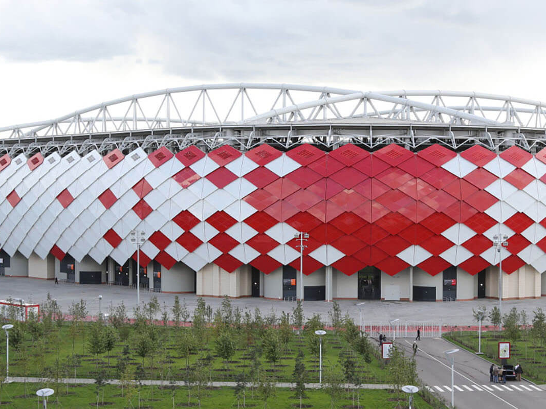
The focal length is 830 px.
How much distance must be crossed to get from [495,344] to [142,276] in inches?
1460

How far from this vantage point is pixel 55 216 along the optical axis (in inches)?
3004

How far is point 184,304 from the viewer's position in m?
59.1

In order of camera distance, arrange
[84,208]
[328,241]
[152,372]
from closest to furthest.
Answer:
[152,372]
[328,241]
[84,208]

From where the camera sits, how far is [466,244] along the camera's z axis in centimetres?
6150

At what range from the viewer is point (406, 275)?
6277cm

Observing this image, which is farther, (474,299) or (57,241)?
(57,241)

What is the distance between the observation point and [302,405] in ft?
101

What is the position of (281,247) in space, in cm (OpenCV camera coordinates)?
(67, 329, 6291)

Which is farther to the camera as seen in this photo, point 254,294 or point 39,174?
point 39,174

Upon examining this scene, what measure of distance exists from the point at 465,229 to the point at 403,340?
19547 millimetres

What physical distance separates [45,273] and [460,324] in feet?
150

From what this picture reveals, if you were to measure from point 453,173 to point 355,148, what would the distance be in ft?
24.9

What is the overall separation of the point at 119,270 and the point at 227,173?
1626cm

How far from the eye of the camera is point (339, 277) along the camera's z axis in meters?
63.8

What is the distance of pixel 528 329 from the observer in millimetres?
46069

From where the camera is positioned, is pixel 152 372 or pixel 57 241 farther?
pixel 57 241

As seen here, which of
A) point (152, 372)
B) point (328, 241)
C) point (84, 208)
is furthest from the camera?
point (84, 208)

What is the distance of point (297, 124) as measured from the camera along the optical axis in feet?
213

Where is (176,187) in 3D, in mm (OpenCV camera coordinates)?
(-7673, -1373, 66854)

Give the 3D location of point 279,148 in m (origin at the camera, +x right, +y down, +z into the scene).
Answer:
(0.50, -4.47, 66.05)

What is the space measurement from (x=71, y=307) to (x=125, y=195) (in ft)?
59.4

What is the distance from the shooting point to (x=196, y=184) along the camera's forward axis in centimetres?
6586
